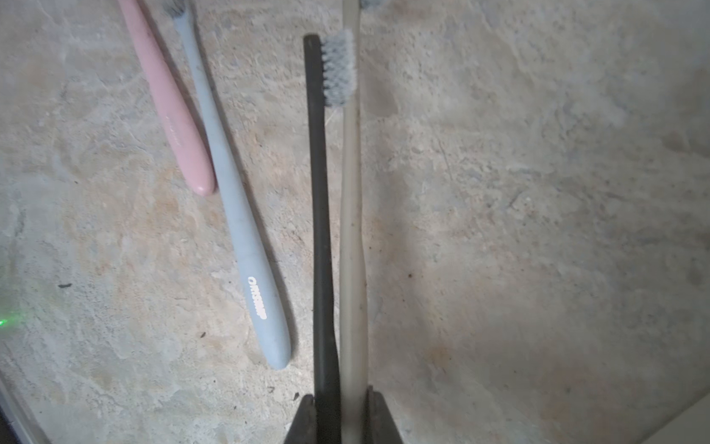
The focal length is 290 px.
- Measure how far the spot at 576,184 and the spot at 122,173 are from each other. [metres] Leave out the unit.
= 0.222
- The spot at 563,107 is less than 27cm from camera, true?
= Yep.
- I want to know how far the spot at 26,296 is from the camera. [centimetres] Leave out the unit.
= 15.9
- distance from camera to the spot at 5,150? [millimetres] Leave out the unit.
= 169
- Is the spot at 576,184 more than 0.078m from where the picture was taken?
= Yep.
